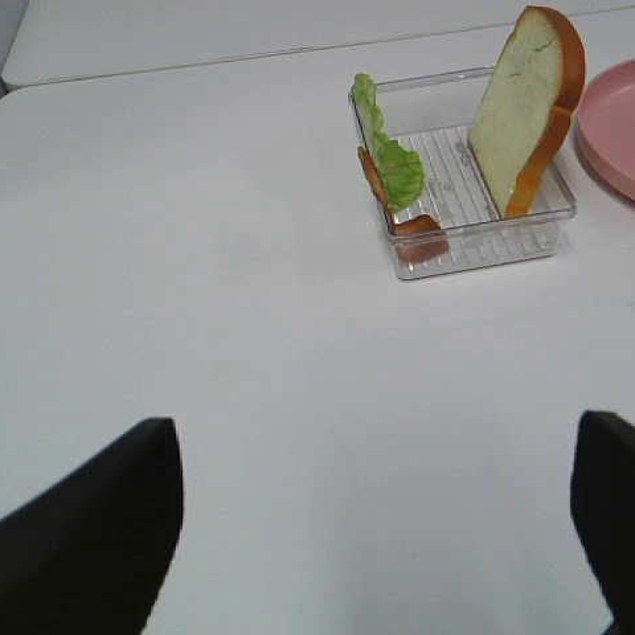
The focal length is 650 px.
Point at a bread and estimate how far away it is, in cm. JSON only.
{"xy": [523, 119], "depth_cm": 47.5}
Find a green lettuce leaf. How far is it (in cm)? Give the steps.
Location: (398, 164)
Edge pixels: (365, 74), (412, 202)
Span in the image = √((412 - 365)² + (202 - 74)²) = 136 px
Physical span ≈ 10.6 cm
Distance from the camera = focal length · physical span / span in the image = 650 · 10.6 / 136 = 50.7 cm
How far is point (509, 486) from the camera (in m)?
0.371
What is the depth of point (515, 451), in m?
0.384
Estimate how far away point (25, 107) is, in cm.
64.3
